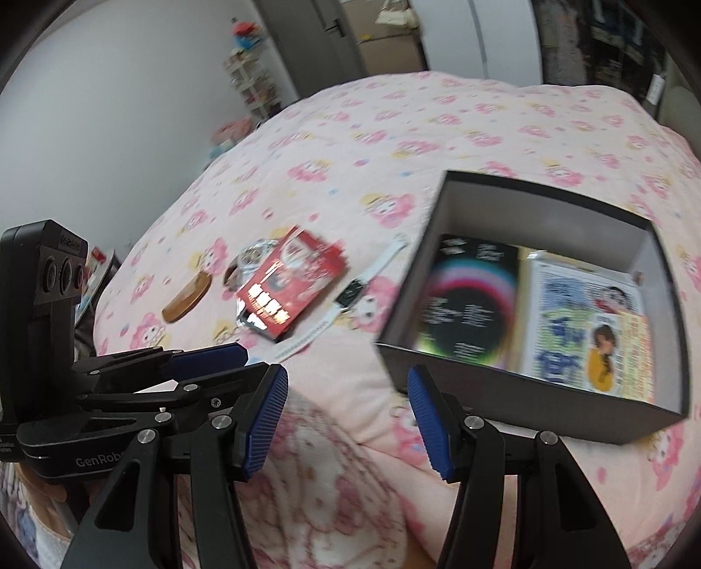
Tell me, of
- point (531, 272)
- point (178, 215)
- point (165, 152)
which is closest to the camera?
point (531, 272)

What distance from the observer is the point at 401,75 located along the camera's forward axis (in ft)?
2.76

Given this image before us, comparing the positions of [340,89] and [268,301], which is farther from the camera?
[340,89]

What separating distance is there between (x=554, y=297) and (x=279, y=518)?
0.31 m

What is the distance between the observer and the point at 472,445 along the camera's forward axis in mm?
65

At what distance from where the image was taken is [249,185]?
1.903 ft

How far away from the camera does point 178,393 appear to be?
93mm

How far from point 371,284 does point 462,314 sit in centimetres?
13.1

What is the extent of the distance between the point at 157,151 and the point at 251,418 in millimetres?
2268

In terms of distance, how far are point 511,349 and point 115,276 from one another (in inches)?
39.24

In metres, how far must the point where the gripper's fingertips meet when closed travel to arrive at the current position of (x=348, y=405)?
0.15

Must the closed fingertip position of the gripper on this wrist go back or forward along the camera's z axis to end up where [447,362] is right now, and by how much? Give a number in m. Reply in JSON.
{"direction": "forward", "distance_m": 0.032}

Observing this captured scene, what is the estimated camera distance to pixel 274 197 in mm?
503

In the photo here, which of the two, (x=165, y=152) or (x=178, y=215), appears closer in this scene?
(x=178, y=215)

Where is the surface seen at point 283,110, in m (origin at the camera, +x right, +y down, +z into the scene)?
(-0.306, -0.913, 1.052)

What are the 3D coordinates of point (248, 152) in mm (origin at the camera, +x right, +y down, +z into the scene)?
(-335, -499, 782)

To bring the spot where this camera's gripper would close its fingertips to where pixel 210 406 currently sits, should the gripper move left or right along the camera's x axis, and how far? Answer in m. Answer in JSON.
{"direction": "left", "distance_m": 0.062}

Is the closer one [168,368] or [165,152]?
[168,368]

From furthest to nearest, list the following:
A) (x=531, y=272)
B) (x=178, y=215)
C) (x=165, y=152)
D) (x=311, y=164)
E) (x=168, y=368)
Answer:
(x=165, y=152), (x=178, y=215), (x=311, y=164), (x=531, y=272), (x=168, y=368)

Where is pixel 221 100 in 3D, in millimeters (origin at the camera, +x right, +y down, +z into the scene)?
(-1082, -1720, 1684)

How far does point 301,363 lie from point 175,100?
7.651 ft

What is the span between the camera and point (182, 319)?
1.342 feet

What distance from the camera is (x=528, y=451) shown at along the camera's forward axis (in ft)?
0.20

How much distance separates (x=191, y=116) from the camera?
60.66 inches

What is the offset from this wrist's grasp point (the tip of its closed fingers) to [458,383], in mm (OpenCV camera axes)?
(81, 25, 50)

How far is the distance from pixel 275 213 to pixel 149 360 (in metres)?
0.40

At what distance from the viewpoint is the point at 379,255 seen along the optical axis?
367 millimetres
